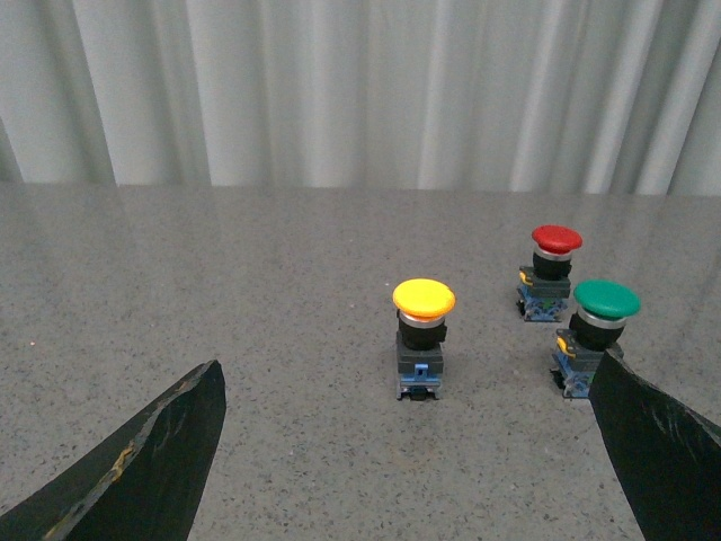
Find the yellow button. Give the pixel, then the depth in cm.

(424, 335), 27.6 cm

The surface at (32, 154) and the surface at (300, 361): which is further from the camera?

surface at (32, 154)

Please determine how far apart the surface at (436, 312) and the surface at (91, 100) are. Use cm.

64.4

